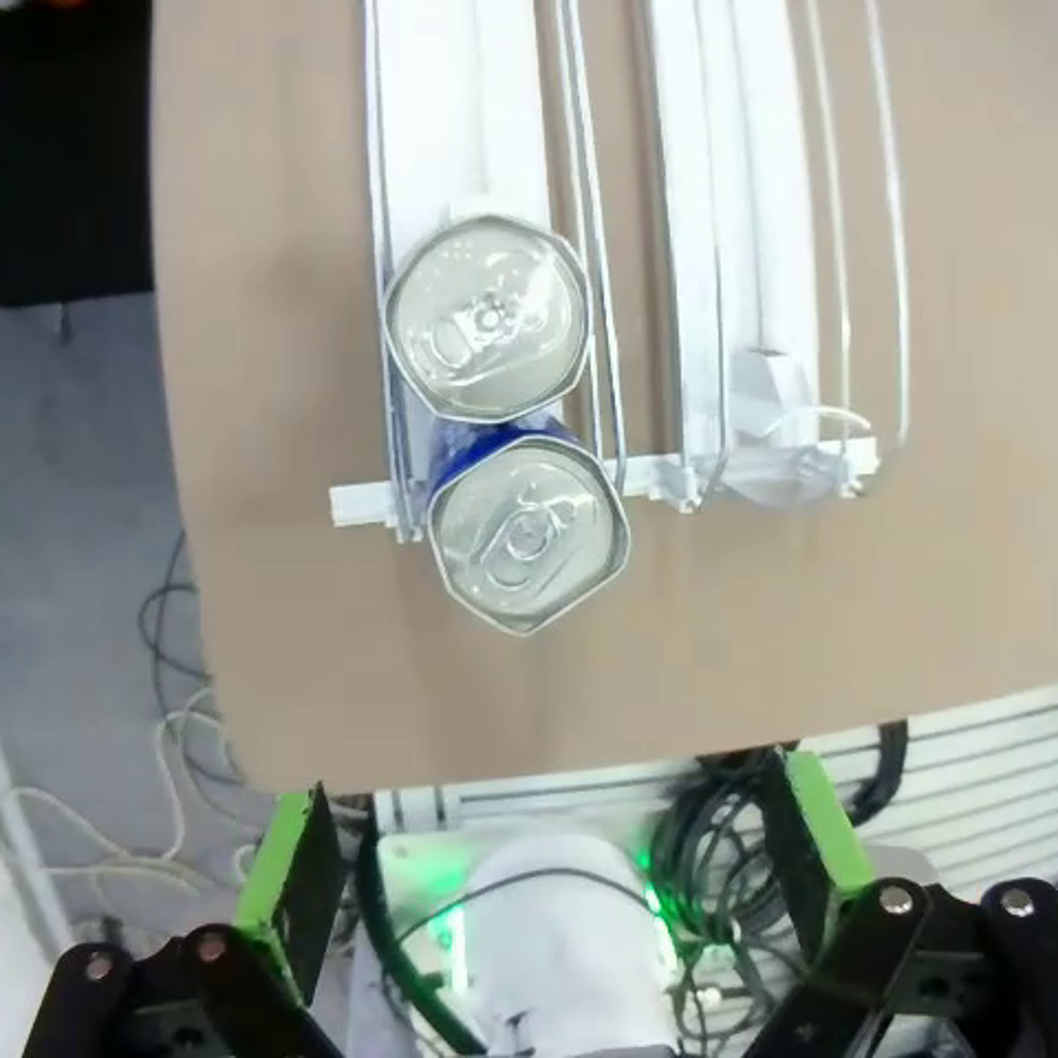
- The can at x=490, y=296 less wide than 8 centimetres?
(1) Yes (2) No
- 1
